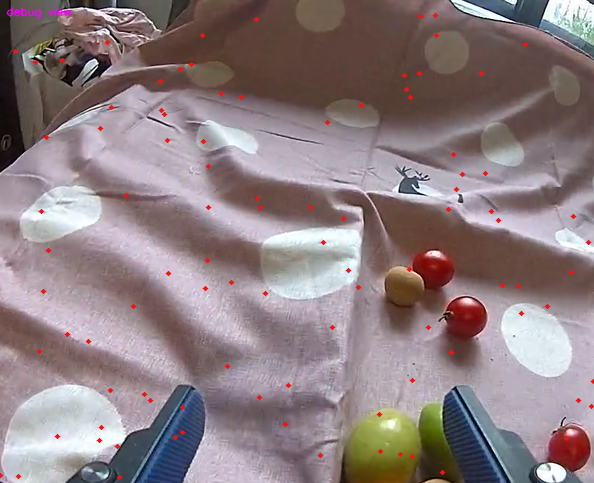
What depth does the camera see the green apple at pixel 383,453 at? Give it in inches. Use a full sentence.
The distance between the lens and the green apple at pixel 383,453 is 5.9 inches.
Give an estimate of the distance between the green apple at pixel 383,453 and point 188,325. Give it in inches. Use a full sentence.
Point 188,325 lies at a distance from the green apple at pixel 383,453 of about 4.8 inches.
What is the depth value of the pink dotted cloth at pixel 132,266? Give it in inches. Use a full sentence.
The pink dotted cloth at pixel 132,266 lies at roughly 9.4 inches from the camera.
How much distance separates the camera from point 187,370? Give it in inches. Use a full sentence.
Relative to the camera, point 187,370 sits at a depth of 7.8 inches.
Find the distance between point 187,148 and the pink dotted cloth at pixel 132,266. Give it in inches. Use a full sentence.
Going straight from point 187,148 to the pink dotted cloth at pixel 132,266 covers 6.4 inches.
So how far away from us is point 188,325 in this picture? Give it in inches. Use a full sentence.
The camera's distance to point 188,325 comes out to 8.3 inches.
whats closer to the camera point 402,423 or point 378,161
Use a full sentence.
In the comparison between point 402,423 and point 378,161, the closer to the camera is point 402,423.
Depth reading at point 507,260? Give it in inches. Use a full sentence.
Point 507,260 is at a depth of 11.7 inches.
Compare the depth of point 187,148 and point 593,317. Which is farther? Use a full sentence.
Comparing point 593,317 and point 187,148, the more distant object is point 187,148.
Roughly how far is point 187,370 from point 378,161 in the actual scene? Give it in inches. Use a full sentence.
A string stretched from point 187,370 to point 378,161 would measure 11.6 inches.
